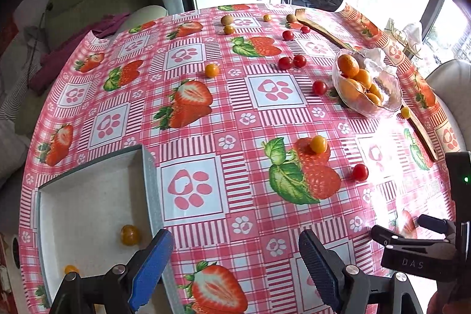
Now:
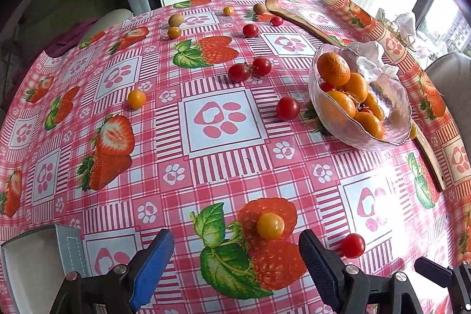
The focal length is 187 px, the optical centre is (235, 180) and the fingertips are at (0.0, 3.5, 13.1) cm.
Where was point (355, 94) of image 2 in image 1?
[363, 83]
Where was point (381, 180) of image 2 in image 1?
[384, 140]
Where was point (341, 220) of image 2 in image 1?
[358, 158]
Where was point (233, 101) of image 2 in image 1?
[283, 81]
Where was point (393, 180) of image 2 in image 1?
[392, 142]
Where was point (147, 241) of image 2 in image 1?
[226, 161]
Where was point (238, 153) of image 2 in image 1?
[290, 110]
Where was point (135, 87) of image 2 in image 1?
[205, 64]
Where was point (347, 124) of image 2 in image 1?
[358, 98]
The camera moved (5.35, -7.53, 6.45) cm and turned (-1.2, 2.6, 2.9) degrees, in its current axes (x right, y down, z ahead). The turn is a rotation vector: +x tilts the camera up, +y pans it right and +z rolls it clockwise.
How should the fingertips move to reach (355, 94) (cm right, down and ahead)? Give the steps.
Match in image 1: (363, 83)
Lens distortion: too large to triangulate
Depth: about 15.7 cm
Right of the camera: about 13.0 cm
Down from the camera: about -9.4 cm
Offset = (right, down, depth) - fingertips = (13.0, -9.4, 15.7) - (0.0, 3.5, 13.1) = (13.0, -12.9, 2.6) cm
Would the fingertips close on that exact spot? no
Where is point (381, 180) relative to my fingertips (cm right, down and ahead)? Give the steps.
Match in image 1: (384, 140)
Lens distortion: too large to triangulate
Depth: about 15.4 cm
Right of the camera: about 15.4 cm
Down from the camera: about 0.0 cm
Offset = (right, down, depth) - fingertips = (15.4, 0.0, 15.4) - (0.0, 3.5, 13.1) = (15.4, -3.5, 2.3) cm
Would the fingertips close on that exact spot? no
